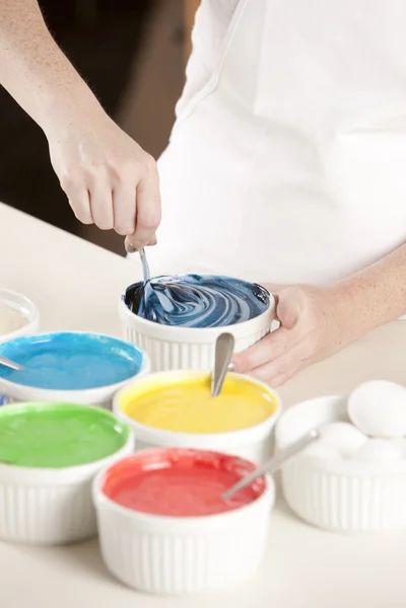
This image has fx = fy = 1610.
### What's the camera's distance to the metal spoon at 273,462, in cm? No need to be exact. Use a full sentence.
In camera coordinates, the metal spoon at 273,462 has a depth of 95 cm.

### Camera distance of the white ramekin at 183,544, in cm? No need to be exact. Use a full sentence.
The white ramekin at 183,544 sits 91 cm from the camera.

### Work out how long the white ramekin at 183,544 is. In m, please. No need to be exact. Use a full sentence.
At its longest, the white ramekin at 183,544 measures roughly 0.09 m.

